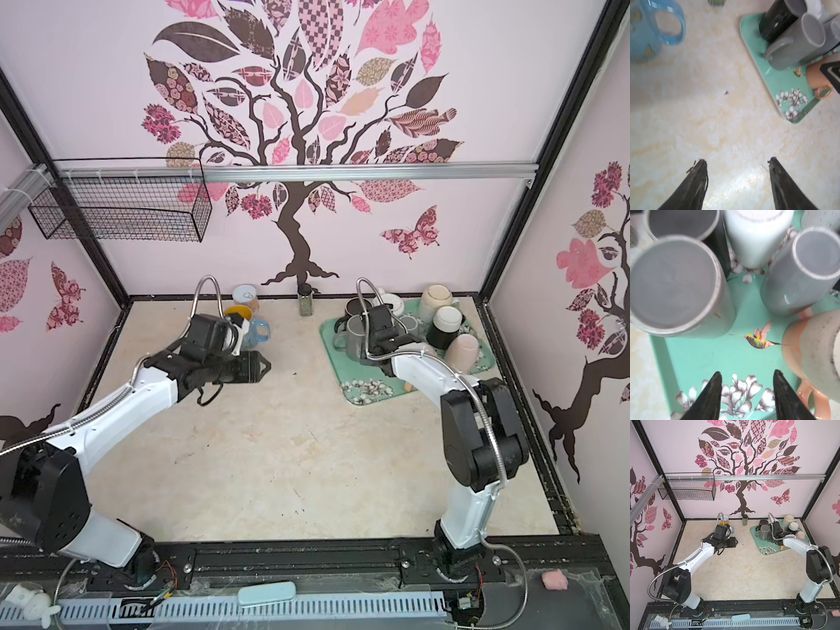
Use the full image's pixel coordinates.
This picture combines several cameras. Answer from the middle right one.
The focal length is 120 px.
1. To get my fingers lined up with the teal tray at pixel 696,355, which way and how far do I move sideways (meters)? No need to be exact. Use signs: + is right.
-0.08
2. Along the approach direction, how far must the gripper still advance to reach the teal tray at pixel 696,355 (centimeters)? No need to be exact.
7
